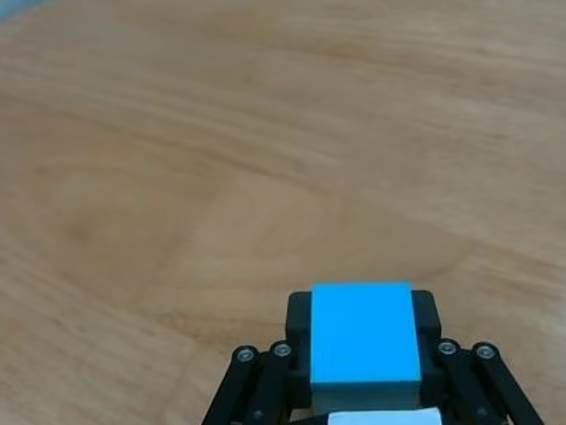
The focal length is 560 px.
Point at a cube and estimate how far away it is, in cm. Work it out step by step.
Pixel: (365, 359)
Endpoints: (310, 349), (416, 344)
Span in pixels = sqrt((416 - 310)^2 + (349 - 344)^2) = 106 px
Actual span ≈ 2.9 cm
Distance from the camera = focal length * actual span / span in pixels = 560 * 2.9 / 106 = 15.3 cm
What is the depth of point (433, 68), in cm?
27.9
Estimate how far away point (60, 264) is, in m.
0.224
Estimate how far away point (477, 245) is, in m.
0.208
